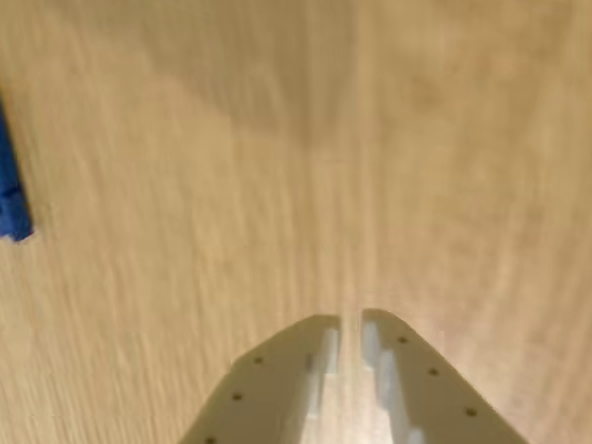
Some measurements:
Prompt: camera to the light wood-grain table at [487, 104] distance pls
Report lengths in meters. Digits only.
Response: 0.146

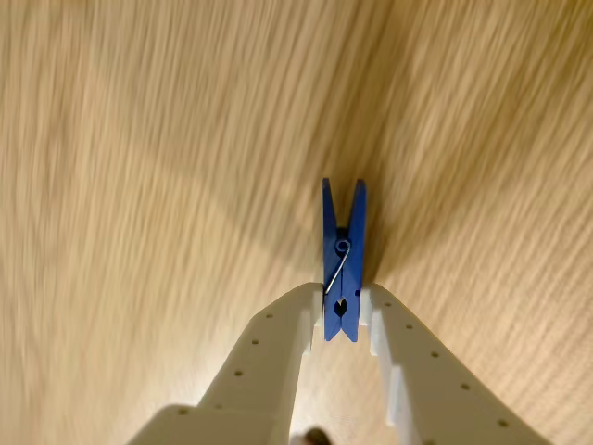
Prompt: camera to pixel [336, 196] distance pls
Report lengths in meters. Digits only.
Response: 0.122

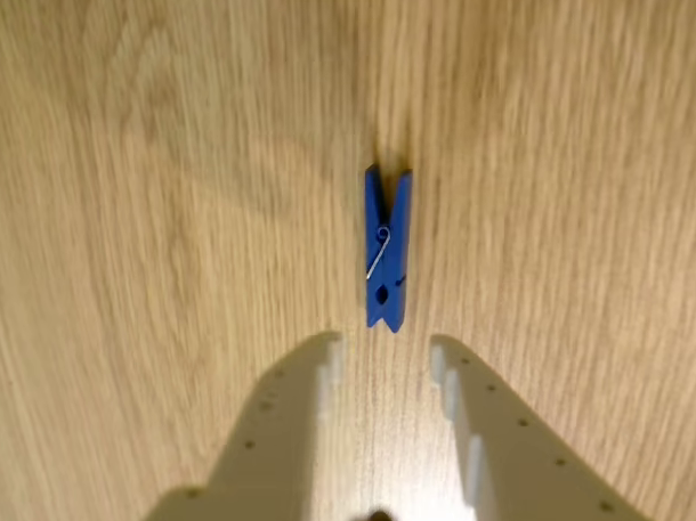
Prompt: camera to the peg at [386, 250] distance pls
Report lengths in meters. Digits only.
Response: 0.150

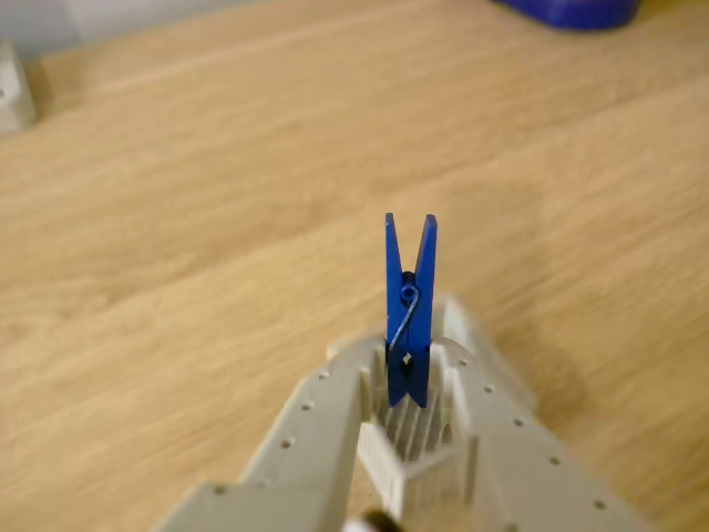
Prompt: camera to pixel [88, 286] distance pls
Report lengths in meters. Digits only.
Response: 0.241

